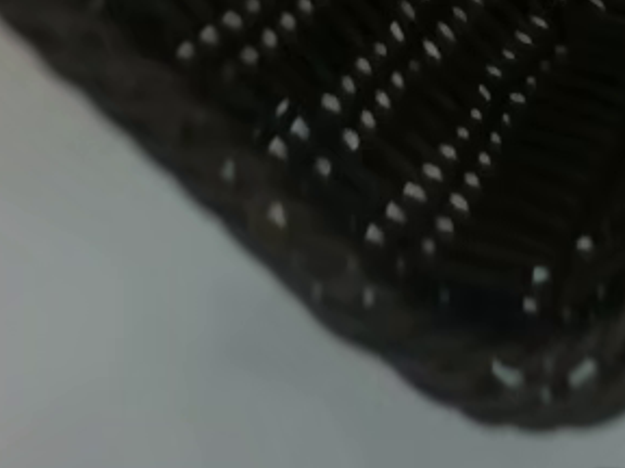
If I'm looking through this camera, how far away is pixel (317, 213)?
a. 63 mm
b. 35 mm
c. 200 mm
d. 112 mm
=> c
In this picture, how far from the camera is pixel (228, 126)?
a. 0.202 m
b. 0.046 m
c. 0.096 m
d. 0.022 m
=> a
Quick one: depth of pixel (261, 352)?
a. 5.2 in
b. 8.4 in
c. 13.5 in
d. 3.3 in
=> c
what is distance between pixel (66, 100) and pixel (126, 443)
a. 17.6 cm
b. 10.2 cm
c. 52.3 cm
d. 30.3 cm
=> b
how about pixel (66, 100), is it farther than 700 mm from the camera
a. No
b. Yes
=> a
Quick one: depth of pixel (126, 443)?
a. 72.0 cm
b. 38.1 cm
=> b
